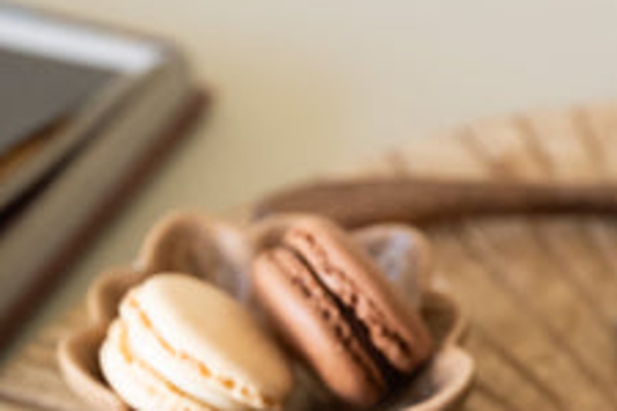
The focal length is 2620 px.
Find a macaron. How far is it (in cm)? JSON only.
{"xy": [338, 310], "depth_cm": 52.1}
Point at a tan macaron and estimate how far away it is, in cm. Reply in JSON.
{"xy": [193, 360], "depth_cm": 50.9}
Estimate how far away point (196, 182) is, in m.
0.662
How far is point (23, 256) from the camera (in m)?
0.602
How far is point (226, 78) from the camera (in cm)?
69.9
